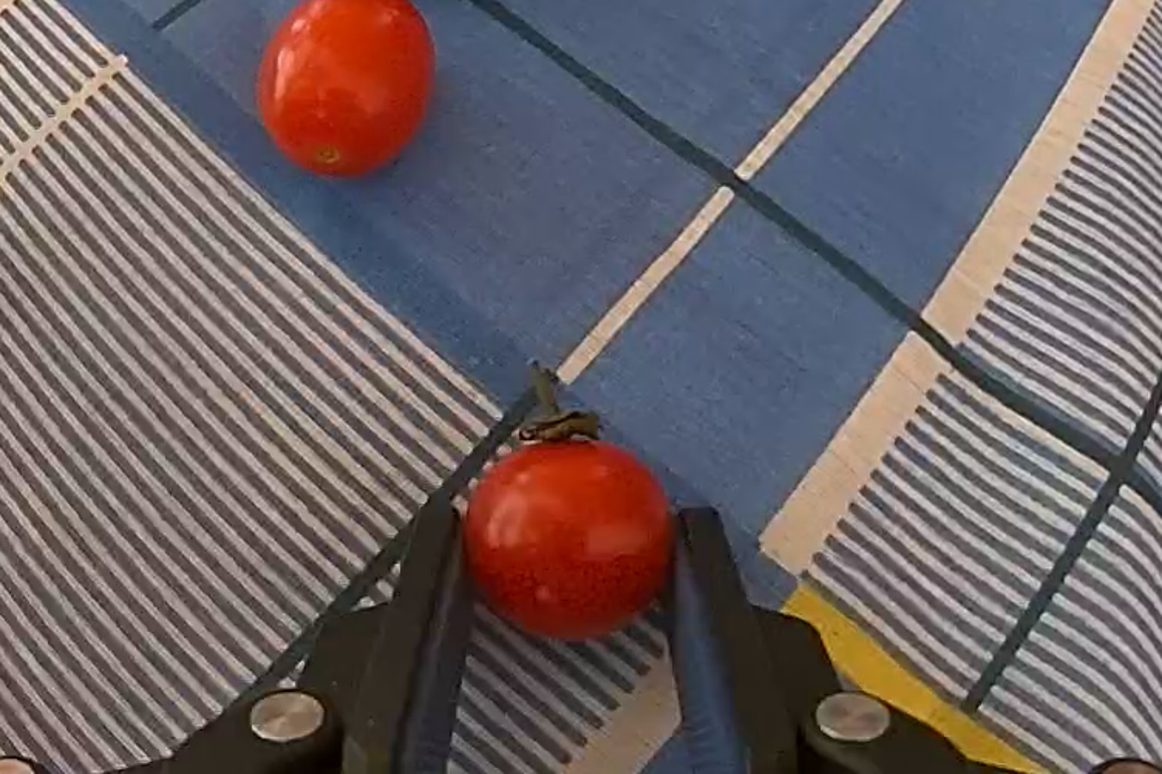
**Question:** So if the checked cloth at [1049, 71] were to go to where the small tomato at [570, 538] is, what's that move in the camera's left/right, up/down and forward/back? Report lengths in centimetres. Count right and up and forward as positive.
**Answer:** [-9.0, -6.9, -5.1]

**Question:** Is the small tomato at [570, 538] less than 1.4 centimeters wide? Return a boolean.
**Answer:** false

